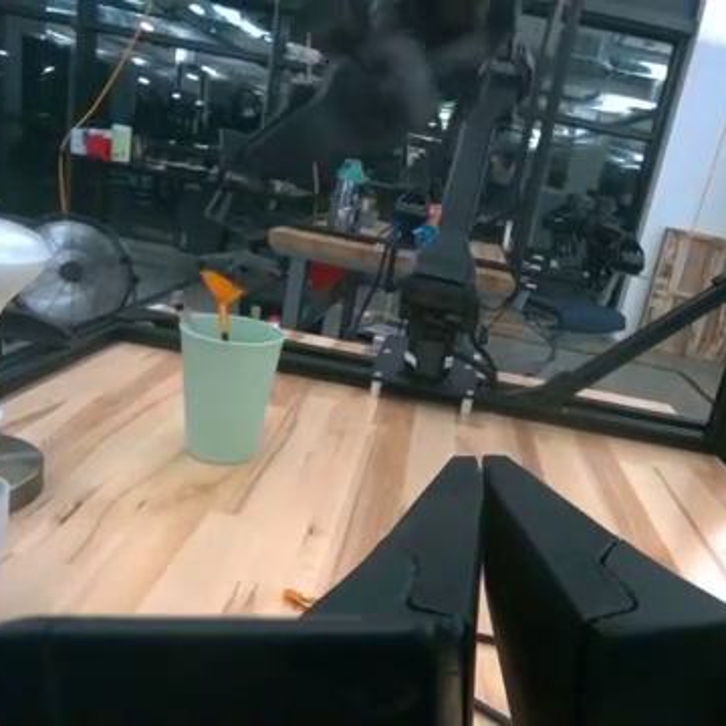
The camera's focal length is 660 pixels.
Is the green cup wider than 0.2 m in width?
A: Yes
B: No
B
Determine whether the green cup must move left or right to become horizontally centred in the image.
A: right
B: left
A
